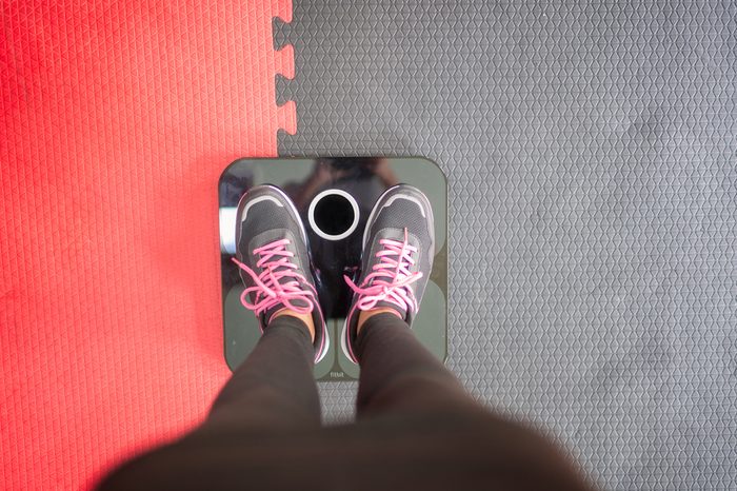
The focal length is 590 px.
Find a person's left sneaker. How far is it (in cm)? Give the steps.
Pixel: (277, 260)
Edges: (254, 187), (315, 361)
Span in pixels = √((315 − 254)² + (361 − 187)²) = 184 px
True span ≈ 24.5 cm
Distance = focal length × true span / span in pixels = 590 × 24.5 / 184 = 78.6 cm
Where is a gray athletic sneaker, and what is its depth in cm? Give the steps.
Pixel: (394, 258)
Edges: (356, 361), (417, 189)
Span in pixels = √((417 − 356)² + (361 − 189)²) = 182 px
True span ≈ 24.4 cm
Distance = focal length × true span / span in pixels = 590 × 24.4 / 182 = 79.1 cm
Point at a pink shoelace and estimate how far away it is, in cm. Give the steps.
Pixel: (390, 277)
Edges: (369, 309), (406, 230)
Span in pixels = √((406 − 369)² + (309 − 230)²) = 87 px
True span ≈ 11.4 cm
Distance = focal length × true span / span in pixels = 590 × 11.4 / 87 = 77.3 cm
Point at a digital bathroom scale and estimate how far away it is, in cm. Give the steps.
Pixel: (332, 241)
Edges: (220, 262), (445, 220)
Span in pixels = √((445 − 220)² + (262 − 220)²) = 229 px
True span ≈ 30.9 cm
Distance = focal length × true span / span in pixels = 590 × 30.9 / 229 = 79.6 cm
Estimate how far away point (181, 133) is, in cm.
78.6
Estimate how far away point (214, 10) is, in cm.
77.5
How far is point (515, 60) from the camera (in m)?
0.782
